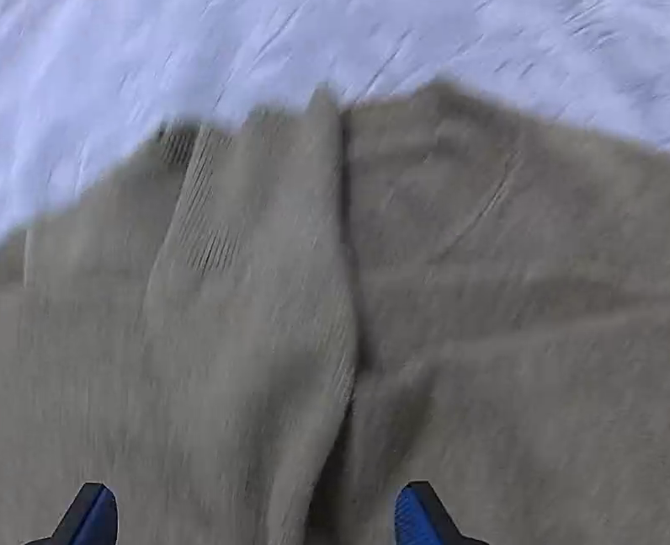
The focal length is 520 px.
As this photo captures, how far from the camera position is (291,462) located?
169 mm

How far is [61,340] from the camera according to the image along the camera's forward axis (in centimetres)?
23.0

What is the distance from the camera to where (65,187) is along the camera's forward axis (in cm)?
29.1

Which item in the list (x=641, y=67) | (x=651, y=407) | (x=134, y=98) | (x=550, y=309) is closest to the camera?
(x=651, y=407)

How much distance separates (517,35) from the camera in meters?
0.217

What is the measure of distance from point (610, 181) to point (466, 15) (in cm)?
11.4

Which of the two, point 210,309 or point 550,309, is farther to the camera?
point 210,309

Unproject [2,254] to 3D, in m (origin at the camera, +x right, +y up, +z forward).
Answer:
(-0.214, 0.019, 0.288)

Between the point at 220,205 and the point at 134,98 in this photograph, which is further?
the point at 134,98

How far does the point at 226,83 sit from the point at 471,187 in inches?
5.98

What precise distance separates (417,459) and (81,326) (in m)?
0.171

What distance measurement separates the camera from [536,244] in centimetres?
17.2

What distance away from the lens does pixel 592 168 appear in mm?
180

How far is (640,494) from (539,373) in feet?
0.166

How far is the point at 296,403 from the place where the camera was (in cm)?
17.8

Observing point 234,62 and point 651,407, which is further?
point 234,62

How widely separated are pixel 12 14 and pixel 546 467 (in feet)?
2.383

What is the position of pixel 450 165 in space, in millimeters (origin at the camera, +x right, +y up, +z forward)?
(45, 42, 194)

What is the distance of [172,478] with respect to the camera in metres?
0.181

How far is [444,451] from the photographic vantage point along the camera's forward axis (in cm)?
15.3

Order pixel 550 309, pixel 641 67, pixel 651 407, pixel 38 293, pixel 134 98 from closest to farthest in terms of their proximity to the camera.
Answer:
pixel 651 407 → pixel 550 309 → pixel 641 67 → pixel 38 293 → pixel 134 98

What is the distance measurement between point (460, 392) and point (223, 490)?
0.299 feet

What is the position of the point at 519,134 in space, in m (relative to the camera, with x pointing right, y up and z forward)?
(0.075, 0.057, 0.196)
